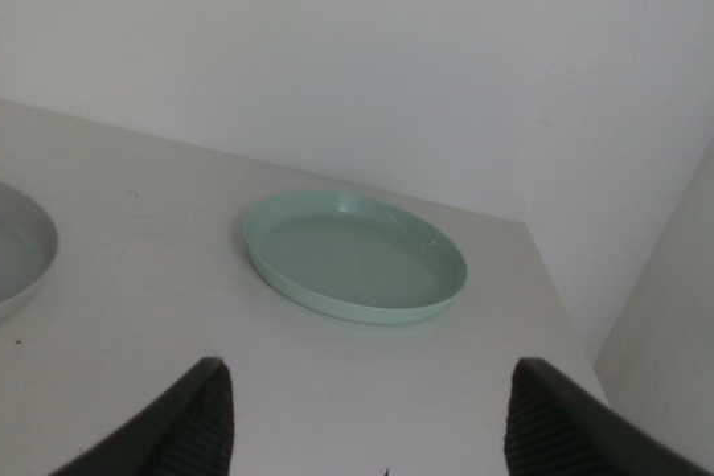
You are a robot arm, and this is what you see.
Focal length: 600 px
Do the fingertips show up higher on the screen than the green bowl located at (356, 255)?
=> no
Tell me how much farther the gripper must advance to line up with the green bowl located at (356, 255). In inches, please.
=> 14.8 inches
